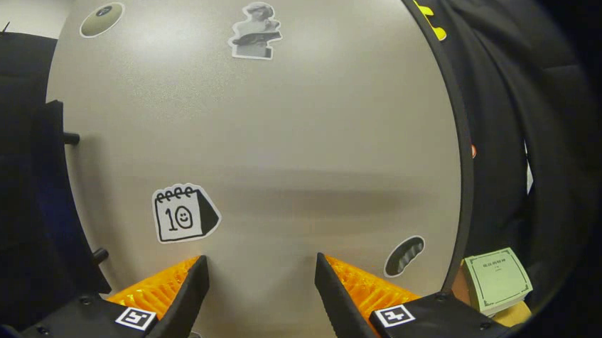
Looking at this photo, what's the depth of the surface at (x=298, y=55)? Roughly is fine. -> About 14 centimetres.
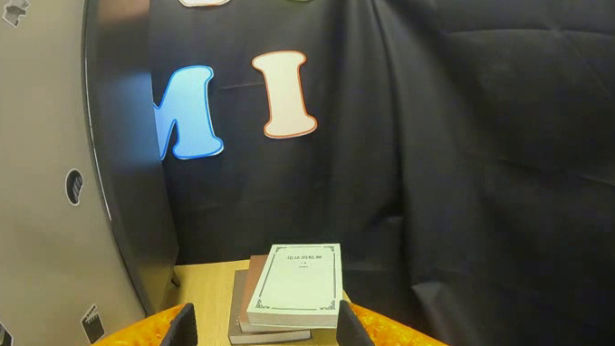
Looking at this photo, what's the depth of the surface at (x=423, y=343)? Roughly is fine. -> About 9 centimetres.
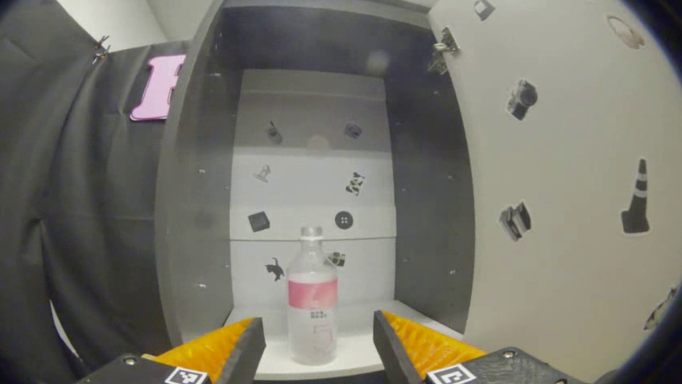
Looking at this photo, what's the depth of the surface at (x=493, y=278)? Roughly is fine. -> About 26 centimetres.
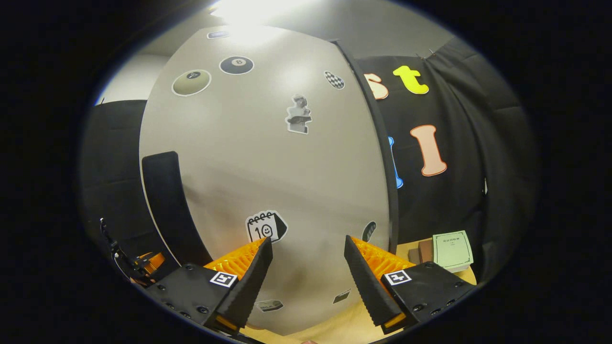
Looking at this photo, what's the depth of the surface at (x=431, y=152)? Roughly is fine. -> About 58 centimetres.
